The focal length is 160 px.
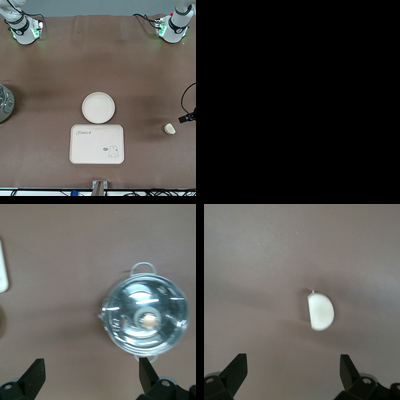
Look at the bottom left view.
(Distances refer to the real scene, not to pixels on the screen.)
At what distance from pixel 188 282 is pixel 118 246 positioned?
280 millimetres

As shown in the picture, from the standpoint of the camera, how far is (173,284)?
1.452ft

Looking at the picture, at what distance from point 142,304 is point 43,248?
410 mm

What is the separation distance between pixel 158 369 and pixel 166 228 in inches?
20.58

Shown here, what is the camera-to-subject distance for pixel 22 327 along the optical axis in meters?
0.648

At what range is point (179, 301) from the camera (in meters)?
0.461

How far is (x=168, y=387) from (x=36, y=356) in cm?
65.9

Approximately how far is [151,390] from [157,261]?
1.733 ft

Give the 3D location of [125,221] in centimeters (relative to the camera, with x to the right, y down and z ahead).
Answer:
(9.6, -27.9, 54.7)

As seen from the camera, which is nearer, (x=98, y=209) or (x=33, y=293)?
(x=98, y=209)

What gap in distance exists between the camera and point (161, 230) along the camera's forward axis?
0.538 m

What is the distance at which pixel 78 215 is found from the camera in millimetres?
562

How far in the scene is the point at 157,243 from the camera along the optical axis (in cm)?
54.6

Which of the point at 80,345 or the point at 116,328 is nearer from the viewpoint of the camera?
the point at 116,328

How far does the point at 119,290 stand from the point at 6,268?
44.4 cm

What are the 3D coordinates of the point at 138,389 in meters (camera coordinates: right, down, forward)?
(0.163, 0.353, 0.631)

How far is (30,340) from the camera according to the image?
2.138ft

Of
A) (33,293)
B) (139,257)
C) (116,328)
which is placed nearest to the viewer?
(116,328)

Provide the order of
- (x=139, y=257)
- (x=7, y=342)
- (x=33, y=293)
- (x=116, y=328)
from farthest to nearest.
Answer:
(x=7, y=342) → (x=33, y=293) → (x=139, y=257) → (x=116, y=328)

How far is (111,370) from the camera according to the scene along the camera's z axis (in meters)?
0.632

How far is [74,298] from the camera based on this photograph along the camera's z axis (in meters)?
0.607

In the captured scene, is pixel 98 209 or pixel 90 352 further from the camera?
pixel 90 352

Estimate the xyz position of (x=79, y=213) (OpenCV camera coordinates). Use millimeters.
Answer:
(-66, -313, 561)
